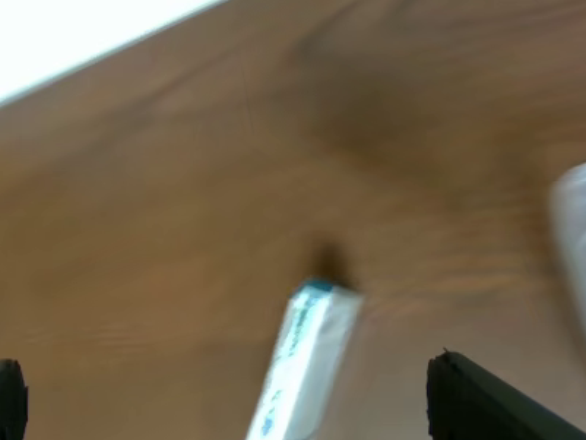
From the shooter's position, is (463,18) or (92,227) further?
(92,227)

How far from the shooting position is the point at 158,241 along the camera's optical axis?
18.23 inches

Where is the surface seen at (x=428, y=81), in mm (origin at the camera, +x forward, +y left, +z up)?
(410, -112, 117)

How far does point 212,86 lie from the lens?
1.579 feet

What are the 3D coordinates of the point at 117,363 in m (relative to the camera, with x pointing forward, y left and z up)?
(0.449, 0.172, -0.140)

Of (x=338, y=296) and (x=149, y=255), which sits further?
(x=149, y=255)

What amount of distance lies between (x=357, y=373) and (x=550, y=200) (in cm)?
19.1

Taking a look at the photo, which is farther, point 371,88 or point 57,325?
point 57,325

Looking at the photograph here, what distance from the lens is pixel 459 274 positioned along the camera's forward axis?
370 mm

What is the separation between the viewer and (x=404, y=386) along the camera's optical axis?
0.366 metres

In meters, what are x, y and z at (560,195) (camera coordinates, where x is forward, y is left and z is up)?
(0.360, -0.190, 0.018)

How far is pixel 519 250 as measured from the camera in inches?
14.21

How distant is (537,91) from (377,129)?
0.121 m

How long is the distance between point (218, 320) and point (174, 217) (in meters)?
0.113

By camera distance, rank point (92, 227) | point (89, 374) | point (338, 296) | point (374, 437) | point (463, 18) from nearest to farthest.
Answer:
point (338, 296) < point (374, 437) < point (463, 18) < point (89, 374) < point (92, 227)

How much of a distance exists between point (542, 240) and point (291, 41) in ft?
0.920

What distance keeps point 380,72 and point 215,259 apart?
0.734 ft

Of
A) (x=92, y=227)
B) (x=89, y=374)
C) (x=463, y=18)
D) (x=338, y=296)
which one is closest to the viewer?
(x=338, y=296)

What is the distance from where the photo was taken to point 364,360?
0.378 metres

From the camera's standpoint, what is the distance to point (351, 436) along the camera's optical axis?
369 millimetres

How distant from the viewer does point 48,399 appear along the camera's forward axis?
1.531ft

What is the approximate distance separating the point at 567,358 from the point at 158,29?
493 millimetres

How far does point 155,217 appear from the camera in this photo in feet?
1.544
